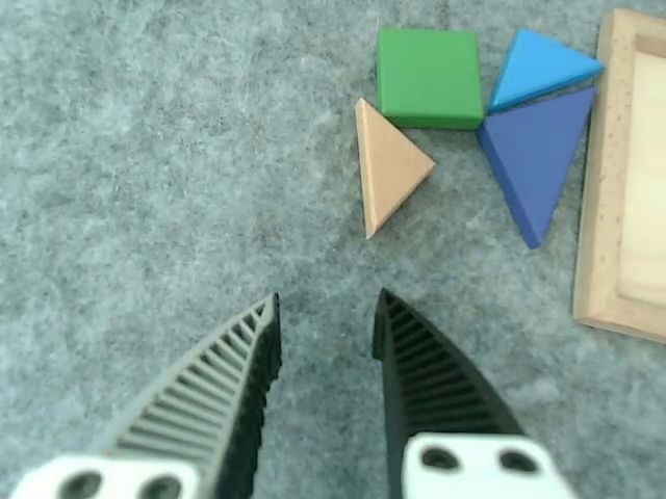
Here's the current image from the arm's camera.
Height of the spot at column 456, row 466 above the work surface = 72 mm
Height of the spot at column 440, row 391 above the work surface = 55 mm
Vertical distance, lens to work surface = 149 mm
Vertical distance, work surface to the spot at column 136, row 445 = 62 mm
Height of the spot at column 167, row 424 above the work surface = 56 mm
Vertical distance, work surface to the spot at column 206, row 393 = 50 mm
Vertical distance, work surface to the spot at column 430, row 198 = 0 mm
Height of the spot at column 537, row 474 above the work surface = 75 mm
